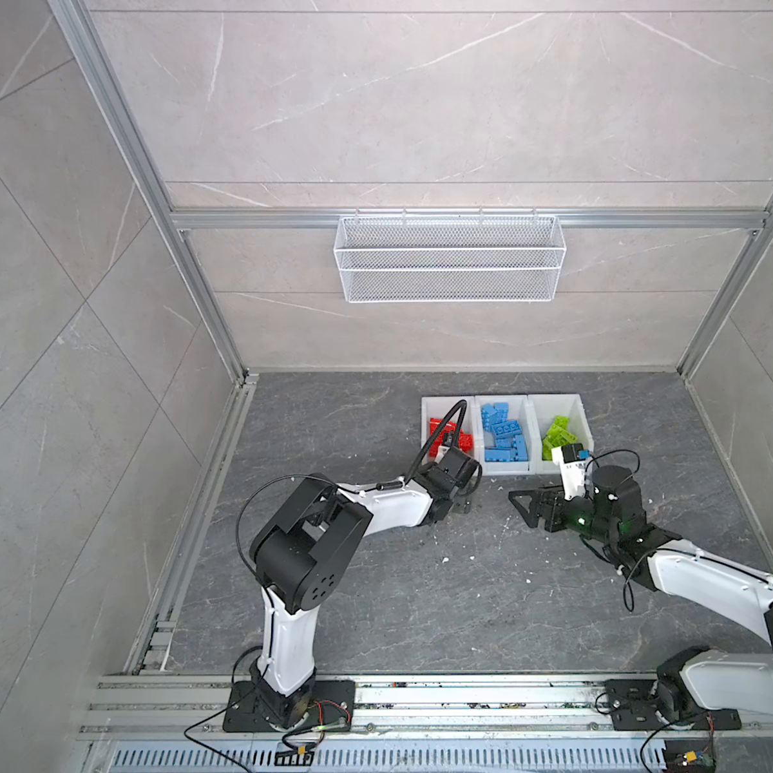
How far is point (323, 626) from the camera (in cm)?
83.3
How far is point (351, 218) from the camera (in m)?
0.911
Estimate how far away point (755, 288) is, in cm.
102.0
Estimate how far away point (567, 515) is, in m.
0.770
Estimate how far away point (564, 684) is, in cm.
78.6
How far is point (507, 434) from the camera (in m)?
1.075
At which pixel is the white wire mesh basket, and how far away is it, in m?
(480, 247), 0.939 m
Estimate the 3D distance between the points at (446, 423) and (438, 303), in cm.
45.1
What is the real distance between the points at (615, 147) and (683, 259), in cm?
31.9
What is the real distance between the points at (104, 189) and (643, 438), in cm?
117.0
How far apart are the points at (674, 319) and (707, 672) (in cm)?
81.2
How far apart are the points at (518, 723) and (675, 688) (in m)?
0.246
